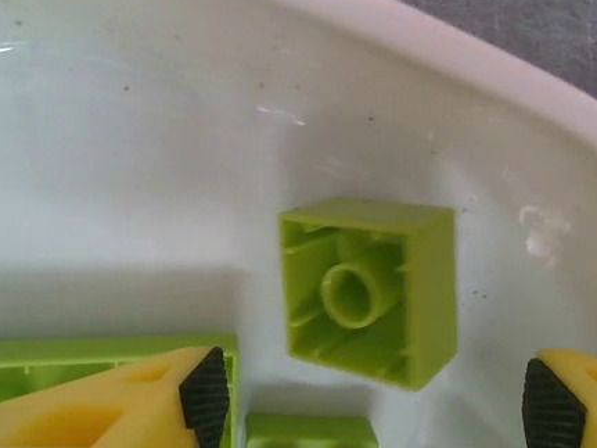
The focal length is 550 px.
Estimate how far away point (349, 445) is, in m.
0.127
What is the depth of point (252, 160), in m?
0.115
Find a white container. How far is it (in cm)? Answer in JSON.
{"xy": [155, 81], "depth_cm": 11.0}
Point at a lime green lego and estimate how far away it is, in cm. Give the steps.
Pixel: (367, 264)
Opposite edges: (366, 202), (371, 378)
Apparent span = √((371 − 366)² + (378 − 202)²) = 176 px
Real span ≈ 3.5 cm
Distance from the camera = focal length × real span ÷ apparent span = 550 × 3.5 ÷ 176 = 10.9 cm
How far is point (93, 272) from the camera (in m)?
0.115
